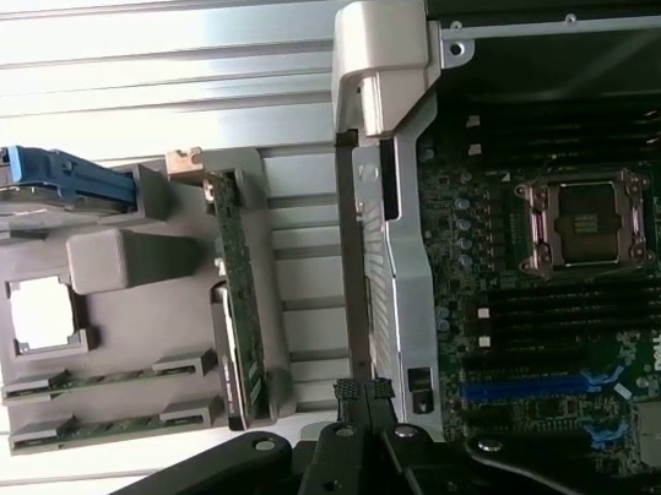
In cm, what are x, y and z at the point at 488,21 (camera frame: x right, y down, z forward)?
(6.8, -9.7, 20.4)

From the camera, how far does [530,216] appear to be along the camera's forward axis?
0.35 meters

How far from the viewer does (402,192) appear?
219 millimetres

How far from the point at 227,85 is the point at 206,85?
0.02 metres

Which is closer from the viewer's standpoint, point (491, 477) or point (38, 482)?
point (491, 477)

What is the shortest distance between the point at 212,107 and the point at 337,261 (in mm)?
153

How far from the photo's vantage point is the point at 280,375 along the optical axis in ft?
1.17

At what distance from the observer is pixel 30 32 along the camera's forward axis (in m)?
0.37

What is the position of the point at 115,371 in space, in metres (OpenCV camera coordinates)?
(-0.162, 0.094, 0.364)

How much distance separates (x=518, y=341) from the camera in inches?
13.91

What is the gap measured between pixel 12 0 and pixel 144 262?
0.27m

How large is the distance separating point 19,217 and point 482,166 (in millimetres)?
302

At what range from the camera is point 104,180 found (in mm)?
286

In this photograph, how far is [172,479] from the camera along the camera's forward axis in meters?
0.09

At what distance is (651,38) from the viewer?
0.25 metres

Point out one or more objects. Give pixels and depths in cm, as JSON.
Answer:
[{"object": "motherboard", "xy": [556, 310], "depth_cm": 35.3}]

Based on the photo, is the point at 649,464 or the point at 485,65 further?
the point at 649,464
